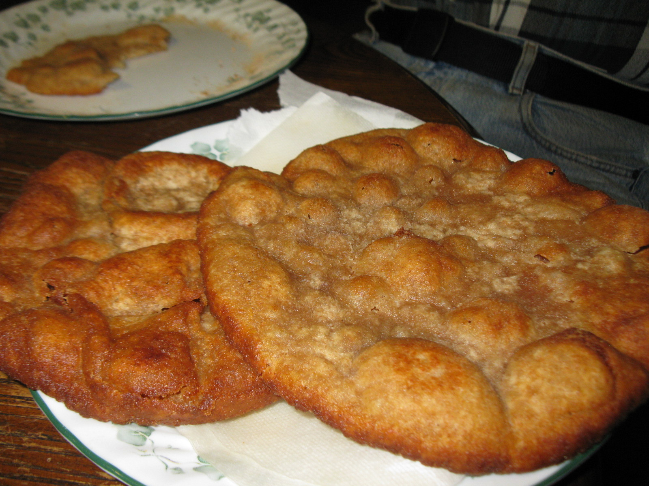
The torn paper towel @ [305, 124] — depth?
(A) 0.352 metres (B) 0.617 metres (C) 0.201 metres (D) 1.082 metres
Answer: (A)
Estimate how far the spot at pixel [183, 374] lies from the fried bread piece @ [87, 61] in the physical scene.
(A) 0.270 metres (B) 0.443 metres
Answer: (A)
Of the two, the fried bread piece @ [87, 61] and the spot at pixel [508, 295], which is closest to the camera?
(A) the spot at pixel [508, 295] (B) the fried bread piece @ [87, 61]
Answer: (A)
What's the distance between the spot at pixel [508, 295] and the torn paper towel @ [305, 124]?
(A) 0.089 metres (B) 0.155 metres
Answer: (B)
